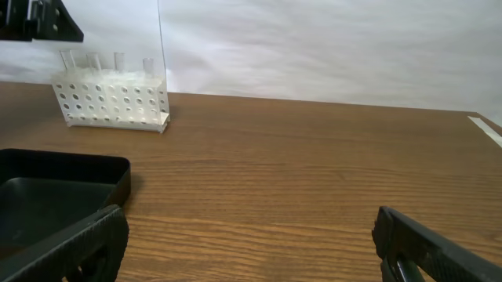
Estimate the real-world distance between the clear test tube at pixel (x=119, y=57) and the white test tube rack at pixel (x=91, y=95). About 0.185 metres.
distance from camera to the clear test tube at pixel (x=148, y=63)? About 0.572 metres.
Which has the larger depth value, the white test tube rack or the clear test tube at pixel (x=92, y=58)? The clear test tube.
